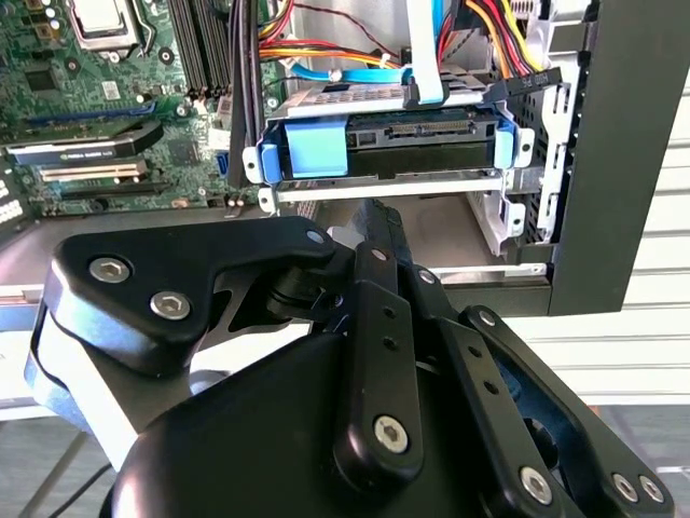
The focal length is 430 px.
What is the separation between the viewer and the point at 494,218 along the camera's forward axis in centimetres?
22.9

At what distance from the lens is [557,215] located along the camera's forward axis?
0.193 m

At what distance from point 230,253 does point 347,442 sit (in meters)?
0.053

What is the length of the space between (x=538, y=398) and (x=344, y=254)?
63mm

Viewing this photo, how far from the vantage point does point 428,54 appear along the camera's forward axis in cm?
14.3

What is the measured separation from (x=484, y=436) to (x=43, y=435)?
2.273 m

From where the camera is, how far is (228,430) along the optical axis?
0.061 meters

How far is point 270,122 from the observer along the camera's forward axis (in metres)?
0.205

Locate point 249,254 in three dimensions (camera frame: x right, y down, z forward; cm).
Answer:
(-2.2, -0.1, 10.1)

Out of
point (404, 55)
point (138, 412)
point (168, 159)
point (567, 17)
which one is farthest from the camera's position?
point (168, 159)

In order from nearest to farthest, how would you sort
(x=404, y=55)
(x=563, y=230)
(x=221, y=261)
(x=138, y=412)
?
1. (x=138, y=412)
2. (x=221, y=261)
3. (x=563, y=230)
4. (x=404, y=55)

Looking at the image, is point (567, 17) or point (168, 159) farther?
point (168, 159)

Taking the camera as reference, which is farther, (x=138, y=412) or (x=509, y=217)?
(x=509, y=217)

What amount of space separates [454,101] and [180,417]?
174 millimetres

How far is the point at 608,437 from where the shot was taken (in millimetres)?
90

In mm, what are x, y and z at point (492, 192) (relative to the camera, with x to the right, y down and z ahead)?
(82, -35, 237)

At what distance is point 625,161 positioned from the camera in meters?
0.173

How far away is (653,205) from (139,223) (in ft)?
1.452

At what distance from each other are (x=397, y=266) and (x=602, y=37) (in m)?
0.115

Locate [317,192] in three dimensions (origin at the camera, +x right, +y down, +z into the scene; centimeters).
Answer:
(-1.3, -3.1, 21.0)

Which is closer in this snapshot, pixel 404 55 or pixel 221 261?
pixel 221 261

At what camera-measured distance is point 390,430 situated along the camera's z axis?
0.066m

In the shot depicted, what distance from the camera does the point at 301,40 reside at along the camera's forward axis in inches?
10.05
